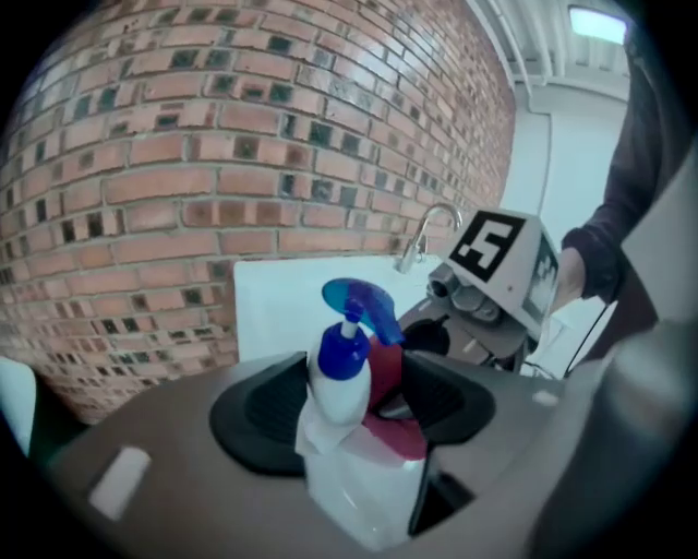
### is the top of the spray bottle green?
no, the top of the bottle is blue.

### Does the point @ 389,377 or the spot at pixel 496,253 sit farther from the camera?
point @ 389,377

### How far away does the spot at pixel 335,192 sit from the point where this was shot (m)?
0.369

### Determine whether the spot at pixel 399,376 or the spot at pixel 431,388 is closer to the camera.
spot at pixel 431,388

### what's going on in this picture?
a gripper is holding a white bottle with a blue spray top near a brick wall and a sink, with a person holding another device with a marker on it off to the right.

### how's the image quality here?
a bit soft, with strong fisheye distortion

